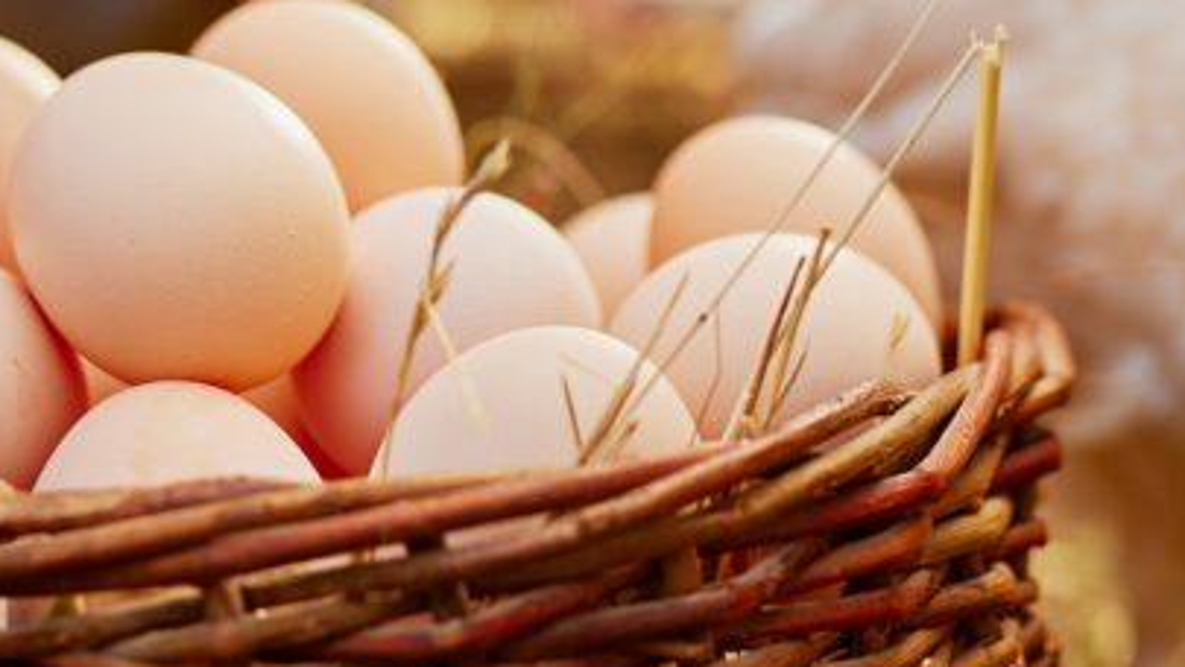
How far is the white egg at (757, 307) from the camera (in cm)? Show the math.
Edges: (611, 324), (940, 372)
Actual size ≈ 4.8 cm
Apparent size = √((940 - 611)² + (372 - 324)²) = 332 px
Focal length ≈ 3620 px
Distance from the camera = focal length · actual size / apparent size = 3620 · 4.8 / 332 = 52.3 cm
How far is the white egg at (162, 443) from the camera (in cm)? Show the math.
Edges: (34, 483), (320, 473)
Actual size ≈ 3.9 cm
Apparent size = √((320 - 34)² + (483 - 473)²) = 286 px
Distance from the camera = focal length · actual size / apparent size = 3620 · 3.9 / 286 = 49.4 cm
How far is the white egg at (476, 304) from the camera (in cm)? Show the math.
Edges: (299, 419), (572, 247)
Actual size ≈ 4.7 cm
Apparent size = √((572 - 299)² + (419 - 247)²) = 323 px
Distance from the camera = focal length · actual size / apparent size = 3620 · 4.7 / 323 = 52.7 cm
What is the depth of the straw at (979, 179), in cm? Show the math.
Edges: (992, 36), (968, 365)
Actual size ≈ 4.8 cm
Apparent size = √((992 - 968)² + (365 - 36)²) = 330 px
Distance from the camera = focal length · actual size / apparent size = 3620 · 4.8 / 330 = 52.7 cm
